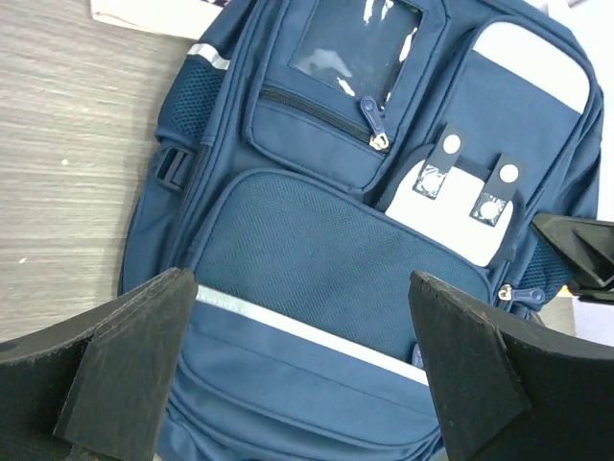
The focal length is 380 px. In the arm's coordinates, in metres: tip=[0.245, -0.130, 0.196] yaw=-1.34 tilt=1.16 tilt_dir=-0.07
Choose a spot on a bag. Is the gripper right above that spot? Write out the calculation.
Bag: pixel (352, 146)
Going straight down, the gripper lands at: (197, 288)
Error right in the image ≈ 0.110 m
Error up in the image ≈ 0.115 m
Image right, in the arm's axes = (cos(yaw), sin(yaw)) = (cos(-1.34), sin(-1.34)) = (0.229, -0.973)
Image up, in the arm's axes = (-sin(yaw), cos(yaw)) = (0.973, 0.229)
Move = error right × image right + error up × image up = 0.110 × (0.229, -0.973) + 0.115 × (0.973, 0.229) = (0.137, -0.081) m
Goal = tip + move = (0.245, -0.130) + (0.137, -0.081) = (0.382, -0.211) m
Distance to move = √(0.137² + (-0.081)²) = 0.159 m
Lined up (within 0.02 m)? 0.159 ≥ 0.02, so no
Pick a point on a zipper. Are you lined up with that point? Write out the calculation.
Zipper: pixel (533, 297)
Going straight down, the gripper lands at: (197, 288)
Error right in the image ≈ 0.292 m
Error up in the image ≈ -0.005 m
Image right, in the arm's axes = (cos(yaw), sin(yaw)) = (cos(-1.34), sin(-1.34)) = (0.229, -0.973)
Image up, in the arm's axes = (-sin(yaw), cos(yaw)) = (0.973, 0.229)
Move = error right × image right + error up × image up = 0.292 × (0.229, -0.973) + (-0.005) × (0.973, 0.229) = (0.062, -0.285) m
Goal = tip + move = (0.245, -0.130) + (0.062, -0.285) = (0.307, -0.415) m
Distance to move = √(0.062² + (-0.285)²) = 0.292 m
Lined up (within 0.02 m)? 0.292 ≥ 0.02, so no
